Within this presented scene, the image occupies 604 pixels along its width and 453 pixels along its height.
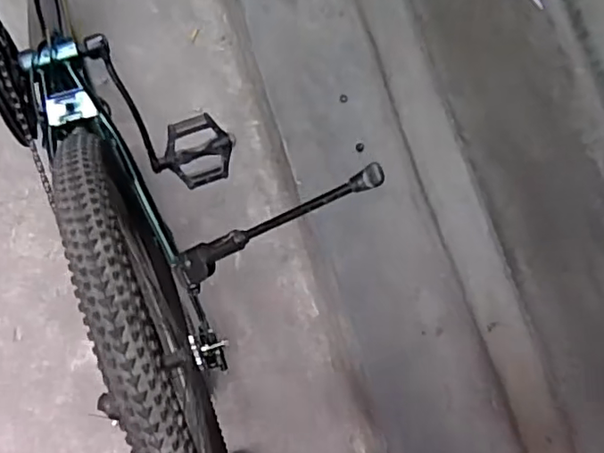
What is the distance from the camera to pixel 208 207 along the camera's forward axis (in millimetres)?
1362

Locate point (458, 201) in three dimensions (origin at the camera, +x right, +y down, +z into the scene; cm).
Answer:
(30.5, -3.7, 119.5)

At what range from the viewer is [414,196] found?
1.329 meters

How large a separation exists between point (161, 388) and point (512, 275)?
0.789 metres

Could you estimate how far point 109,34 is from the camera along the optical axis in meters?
1.392

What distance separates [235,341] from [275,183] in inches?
14.92

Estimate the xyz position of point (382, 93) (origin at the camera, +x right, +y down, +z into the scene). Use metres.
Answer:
(0.171, -0.279, 1.360)

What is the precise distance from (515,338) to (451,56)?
545 millimetres

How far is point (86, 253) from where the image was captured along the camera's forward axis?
541mm

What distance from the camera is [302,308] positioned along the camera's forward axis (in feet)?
4.264

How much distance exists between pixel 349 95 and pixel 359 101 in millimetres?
27

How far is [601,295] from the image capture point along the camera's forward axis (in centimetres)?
112.7

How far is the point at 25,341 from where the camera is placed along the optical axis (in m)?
1.219

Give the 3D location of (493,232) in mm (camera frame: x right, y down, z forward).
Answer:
(351, 21, 1109)

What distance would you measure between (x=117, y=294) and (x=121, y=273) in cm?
2.4

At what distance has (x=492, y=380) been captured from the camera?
1.244 meters

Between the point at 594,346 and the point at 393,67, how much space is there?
2.305 ft

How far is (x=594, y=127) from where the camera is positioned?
1.212 m
